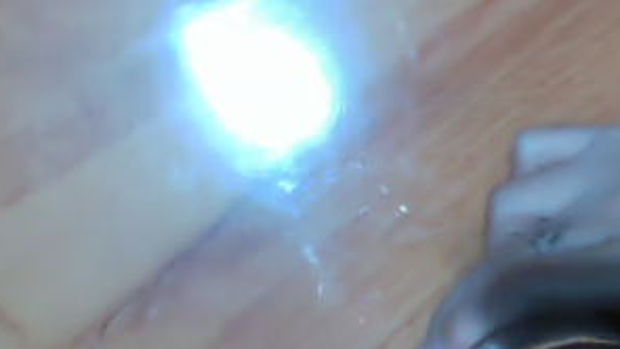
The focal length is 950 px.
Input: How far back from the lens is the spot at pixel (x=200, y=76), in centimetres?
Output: 31 cm
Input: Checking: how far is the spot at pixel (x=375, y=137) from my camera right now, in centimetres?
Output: 30 cm
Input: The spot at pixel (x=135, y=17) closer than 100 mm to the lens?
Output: no
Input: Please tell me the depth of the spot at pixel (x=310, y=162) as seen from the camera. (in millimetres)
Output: 304 mm
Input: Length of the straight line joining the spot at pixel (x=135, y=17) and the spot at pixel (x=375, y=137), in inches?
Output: 3 in
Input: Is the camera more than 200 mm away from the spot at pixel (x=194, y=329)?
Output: yes
